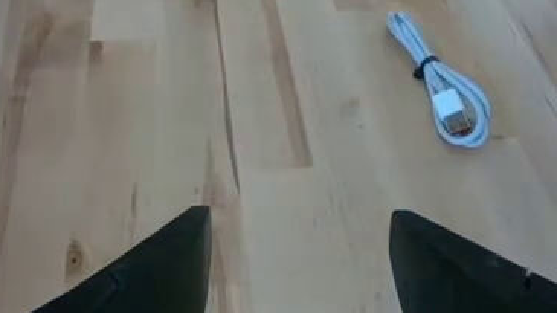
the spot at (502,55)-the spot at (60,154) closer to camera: The spot at (60,154)
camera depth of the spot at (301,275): 0.24 m
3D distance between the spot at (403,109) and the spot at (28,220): 0.22 m
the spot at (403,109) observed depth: 0.31 m
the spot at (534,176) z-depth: 0.29 m
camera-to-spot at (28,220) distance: 0.24 m
